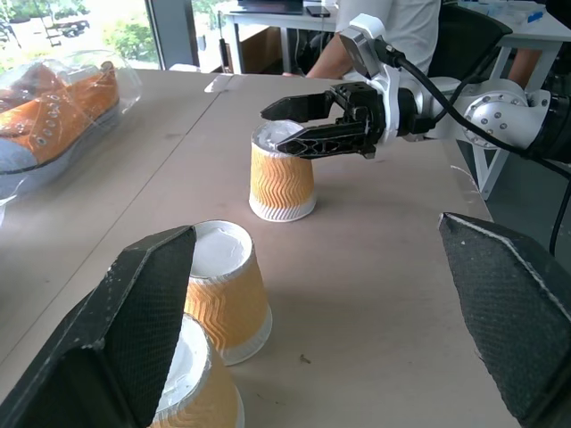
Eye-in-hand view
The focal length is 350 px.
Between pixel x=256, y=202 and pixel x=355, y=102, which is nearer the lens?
pixel x=355, y=102
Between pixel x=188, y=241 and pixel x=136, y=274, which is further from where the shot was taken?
pixel x=188, y=241
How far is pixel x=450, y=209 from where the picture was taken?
37.1 cm
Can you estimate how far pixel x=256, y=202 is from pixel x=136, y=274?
28.3 cm
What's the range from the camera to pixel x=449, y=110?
28.9 cm
